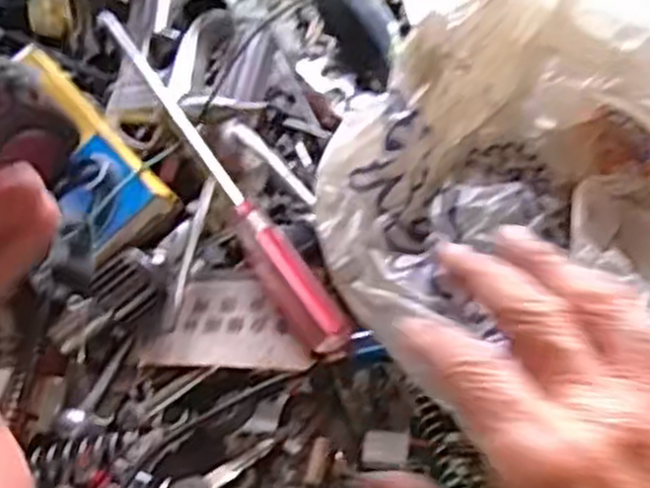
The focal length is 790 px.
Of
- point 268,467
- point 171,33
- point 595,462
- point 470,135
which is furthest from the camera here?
point 171,33

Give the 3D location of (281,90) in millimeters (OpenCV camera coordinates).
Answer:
(-23, -86, 479)

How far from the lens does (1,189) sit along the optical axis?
0.27m

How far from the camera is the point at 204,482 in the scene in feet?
1.14

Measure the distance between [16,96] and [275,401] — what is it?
18.0 cm

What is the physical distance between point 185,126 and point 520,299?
230mm

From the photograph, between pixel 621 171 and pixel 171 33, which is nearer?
pixel 621 171

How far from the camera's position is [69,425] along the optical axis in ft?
1.19

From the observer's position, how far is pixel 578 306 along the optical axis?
237 millimetres

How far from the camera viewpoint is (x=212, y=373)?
1.234 feet

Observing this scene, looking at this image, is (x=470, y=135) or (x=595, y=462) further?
(x=470, y=135)

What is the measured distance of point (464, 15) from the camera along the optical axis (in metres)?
0.37

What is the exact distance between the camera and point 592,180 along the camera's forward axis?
0.36m

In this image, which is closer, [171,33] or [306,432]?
[306,432]

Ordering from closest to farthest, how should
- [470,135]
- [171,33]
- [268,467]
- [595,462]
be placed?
[595,462] → [268,467] → [470,135] → [171,33]

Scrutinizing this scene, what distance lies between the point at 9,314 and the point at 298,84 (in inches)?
7.97

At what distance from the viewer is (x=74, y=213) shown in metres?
0.41

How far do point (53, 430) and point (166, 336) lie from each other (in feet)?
0.21

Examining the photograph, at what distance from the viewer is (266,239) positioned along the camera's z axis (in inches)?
14.83

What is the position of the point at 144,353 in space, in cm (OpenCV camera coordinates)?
(-8.5, 5.4, 38.2)

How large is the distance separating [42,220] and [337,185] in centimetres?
14.1

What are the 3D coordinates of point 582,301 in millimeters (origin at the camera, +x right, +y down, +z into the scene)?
(80, 18, 238)
